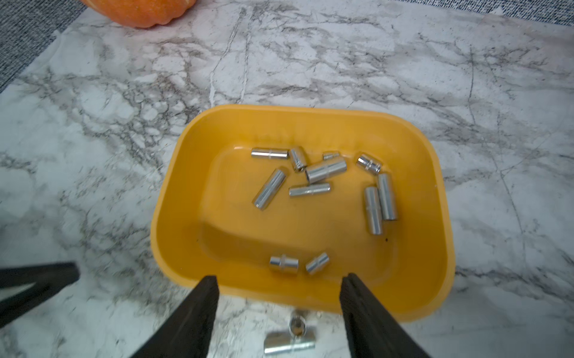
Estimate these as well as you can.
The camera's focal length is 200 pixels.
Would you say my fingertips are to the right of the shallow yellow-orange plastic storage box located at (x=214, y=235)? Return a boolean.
true
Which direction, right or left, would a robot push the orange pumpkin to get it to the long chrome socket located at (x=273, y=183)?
right
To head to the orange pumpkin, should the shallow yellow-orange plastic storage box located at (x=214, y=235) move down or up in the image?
up
